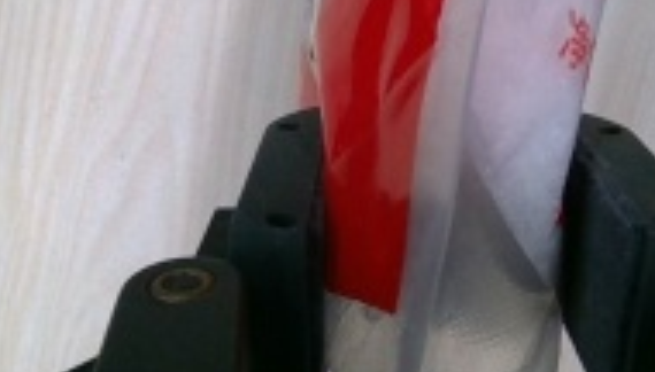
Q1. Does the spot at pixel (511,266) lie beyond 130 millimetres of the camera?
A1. Nope

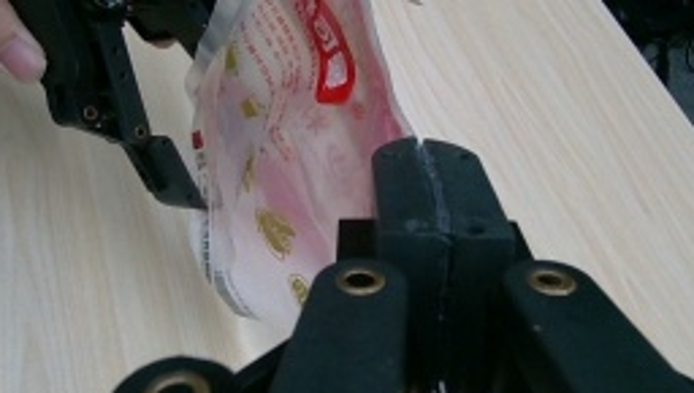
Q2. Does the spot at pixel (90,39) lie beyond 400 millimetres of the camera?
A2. Nope

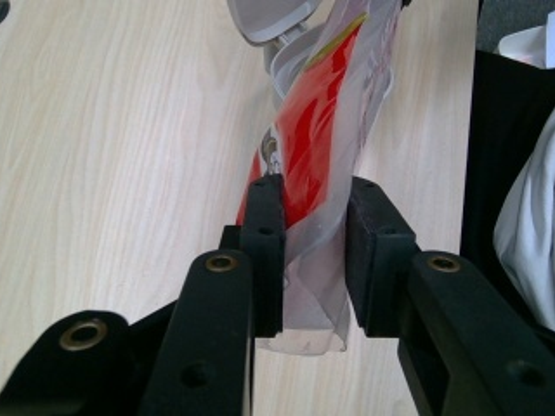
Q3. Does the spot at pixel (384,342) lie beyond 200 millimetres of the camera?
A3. Yep

